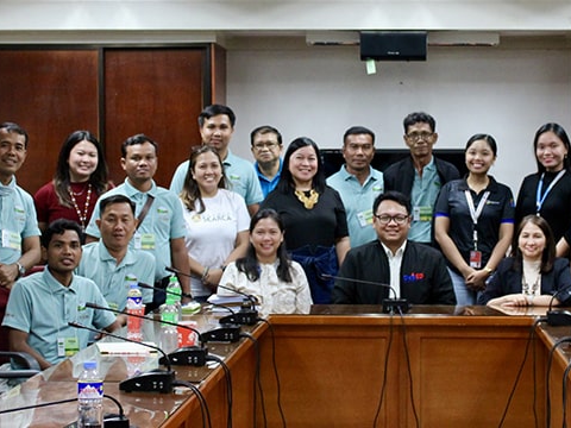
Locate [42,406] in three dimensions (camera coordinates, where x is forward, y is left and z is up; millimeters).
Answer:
(2682, 613, -485)

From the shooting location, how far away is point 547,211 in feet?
17.6

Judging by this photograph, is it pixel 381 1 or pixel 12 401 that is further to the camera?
pixel 381 1

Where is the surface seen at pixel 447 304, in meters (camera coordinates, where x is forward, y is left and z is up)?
(4.90, -0.76, -0.43)

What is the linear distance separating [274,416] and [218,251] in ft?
3.63

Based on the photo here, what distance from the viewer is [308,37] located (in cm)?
750

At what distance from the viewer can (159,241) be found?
16.3 feet

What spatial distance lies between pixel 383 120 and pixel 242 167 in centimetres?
246

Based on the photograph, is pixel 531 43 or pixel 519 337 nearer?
pixel 519 337

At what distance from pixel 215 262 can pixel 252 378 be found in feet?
3.51

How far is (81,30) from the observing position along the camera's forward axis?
24.5 ft

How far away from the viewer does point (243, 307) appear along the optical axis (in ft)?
14.4

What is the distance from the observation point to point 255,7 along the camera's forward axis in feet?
23.9

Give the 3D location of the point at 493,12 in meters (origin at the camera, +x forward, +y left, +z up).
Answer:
(7.13, -1.42, 1.38)

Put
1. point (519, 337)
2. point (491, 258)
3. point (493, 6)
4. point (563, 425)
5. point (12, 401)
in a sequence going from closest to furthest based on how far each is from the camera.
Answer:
1. point (12, 401)
2. point (563, 425)
3. point (519, 337)
4. point (491, 258)
5. point (493, 6)

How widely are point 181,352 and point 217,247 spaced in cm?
193

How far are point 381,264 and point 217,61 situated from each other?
10.3 ft

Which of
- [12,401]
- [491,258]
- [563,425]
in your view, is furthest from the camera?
[491,258]

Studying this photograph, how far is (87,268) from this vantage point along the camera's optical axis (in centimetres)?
459

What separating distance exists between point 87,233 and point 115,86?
9.70ft

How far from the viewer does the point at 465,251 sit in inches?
213

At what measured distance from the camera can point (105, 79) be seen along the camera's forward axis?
301 inches

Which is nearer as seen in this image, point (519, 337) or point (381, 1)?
point (519, 337)
